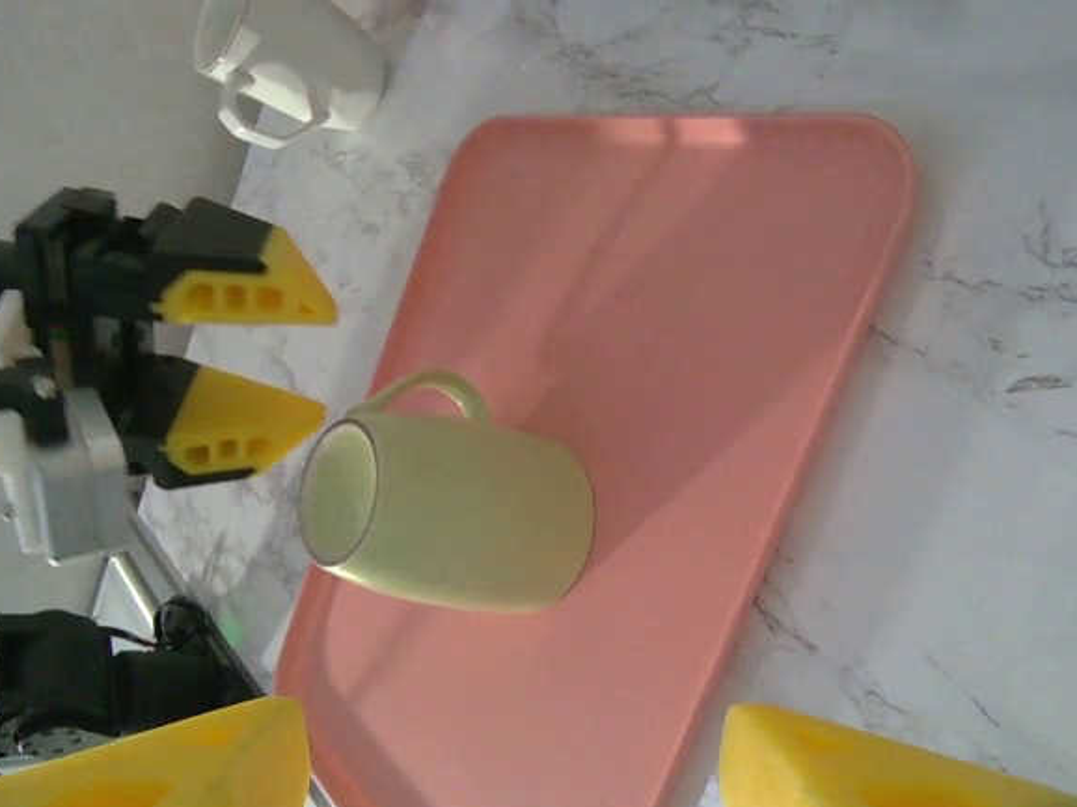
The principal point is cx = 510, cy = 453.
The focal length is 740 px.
Give me the signed offset of the mug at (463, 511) from the camera along each of the axes x right, y down, z forward, in cm.
=> (-1.8, 2.2, 27.6)
